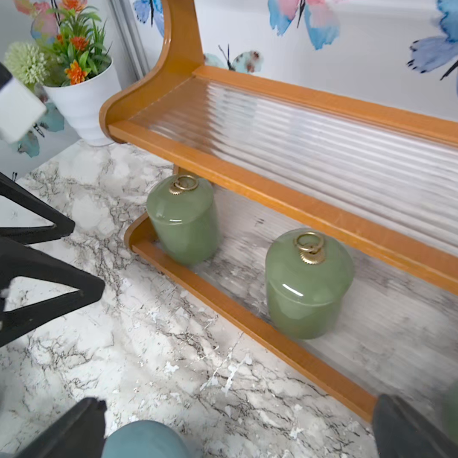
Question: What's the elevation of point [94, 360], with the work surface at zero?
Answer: 0.0 inches

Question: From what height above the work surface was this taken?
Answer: 11.7 inches

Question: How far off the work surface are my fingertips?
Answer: 7.5 inches

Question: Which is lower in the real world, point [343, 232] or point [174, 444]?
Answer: Point [174, 444]

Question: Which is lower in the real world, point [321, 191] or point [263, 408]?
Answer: Point [263, 408]

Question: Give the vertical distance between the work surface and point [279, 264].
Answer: 3.8 inches

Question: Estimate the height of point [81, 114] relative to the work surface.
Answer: 2.7 inches

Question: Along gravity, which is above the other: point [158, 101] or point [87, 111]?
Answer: Point [158, 101]

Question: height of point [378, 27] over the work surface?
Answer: 6.0 inches

